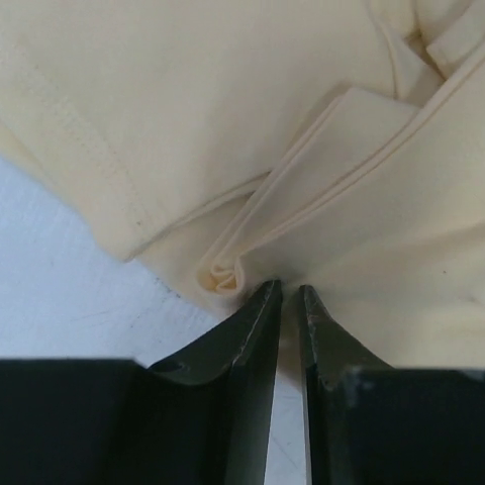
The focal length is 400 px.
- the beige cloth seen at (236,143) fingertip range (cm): 5.7
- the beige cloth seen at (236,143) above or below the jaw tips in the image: above
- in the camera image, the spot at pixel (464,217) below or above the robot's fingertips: above
